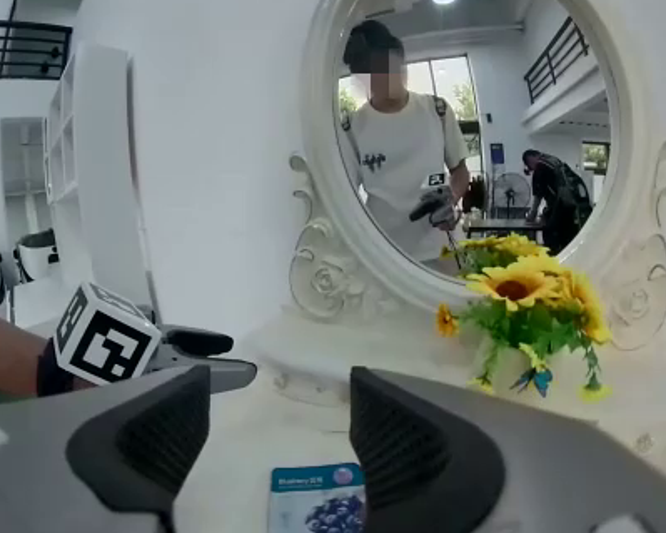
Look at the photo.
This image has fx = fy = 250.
Is the camera closer to the point at x=202, y=299 than to the point at x=309, y=226? Answer yes or no.
No
Please tell me the depth of the point at x=184, y=239 as seen from the camera. Roughly is fine. Use a full sentence.
Seen from the camera, the point at x=184, y=239 lies at a depth of 78 centimetres.
I want to know how far the point at x=277, y=14 is from the camera. Roughly is fine. Use a full sentence.
As far as I can tell, the point at x=277, y=14 is 38 centimetres from the camera.
distance camera the point at x=229, y=124
Roughly is fine. Use a full sentence.
From where the picture was taken, the point at x=229, y=124 is about 56 centimetres away.
how far between the point at x=202, y=299 and the point at x=309, y=226
Roughly is fine. Use a full sentence.
The 3D distance between the point at x=202, y=299 and the point at x=309, y=226 comes to 60 centimetres.
Verify: the point at x=129, y=241 has smaller depth from the camera than the point at x=276, y=446. Answer yes or no.
No
